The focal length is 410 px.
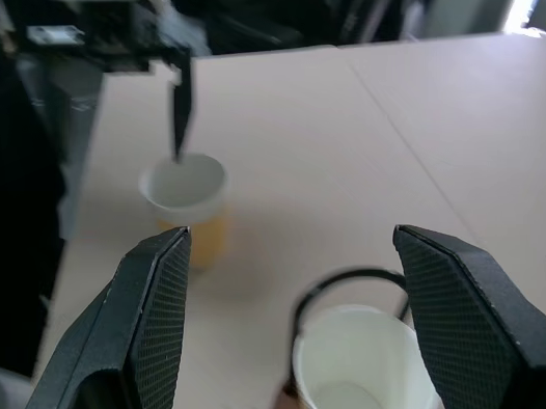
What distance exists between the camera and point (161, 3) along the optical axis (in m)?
0.263

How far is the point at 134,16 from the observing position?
0.804ft

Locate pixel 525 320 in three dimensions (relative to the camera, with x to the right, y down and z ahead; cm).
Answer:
(4.0, 1.8, 6.7)

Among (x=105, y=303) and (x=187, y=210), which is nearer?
(x=105, y=303)

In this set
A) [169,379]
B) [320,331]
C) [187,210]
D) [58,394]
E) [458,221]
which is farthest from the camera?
[458,221]

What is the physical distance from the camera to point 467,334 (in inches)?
2.87

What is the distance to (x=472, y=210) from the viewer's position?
1.455ft

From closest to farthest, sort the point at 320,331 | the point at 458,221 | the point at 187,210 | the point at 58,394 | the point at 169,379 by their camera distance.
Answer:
the point at 58,394 < the point at 169,379 < the point at 320,331 < the point at 187,210 < the point at 458,221

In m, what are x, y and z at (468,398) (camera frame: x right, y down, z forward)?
(0.034, 0.034, 0.073)

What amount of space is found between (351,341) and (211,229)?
146mm

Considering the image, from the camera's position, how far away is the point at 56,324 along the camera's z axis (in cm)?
33.1

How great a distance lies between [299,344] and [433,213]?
0.895 feet

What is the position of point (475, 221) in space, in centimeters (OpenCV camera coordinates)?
(20.7, 1.7, 43.1)

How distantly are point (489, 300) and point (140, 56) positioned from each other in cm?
26.5

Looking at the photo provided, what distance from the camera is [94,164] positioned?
478 millimetres

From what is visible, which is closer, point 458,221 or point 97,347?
point 97,347

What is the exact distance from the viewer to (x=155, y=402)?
0.223 feet

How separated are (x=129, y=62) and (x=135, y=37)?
0.102ft

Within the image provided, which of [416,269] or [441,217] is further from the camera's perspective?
[441,217]

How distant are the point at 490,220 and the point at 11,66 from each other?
0.615m

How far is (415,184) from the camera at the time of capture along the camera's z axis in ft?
1.545

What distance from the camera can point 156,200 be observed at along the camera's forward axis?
34.8 centimetres

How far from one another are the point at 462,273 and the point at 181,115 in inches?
9.10
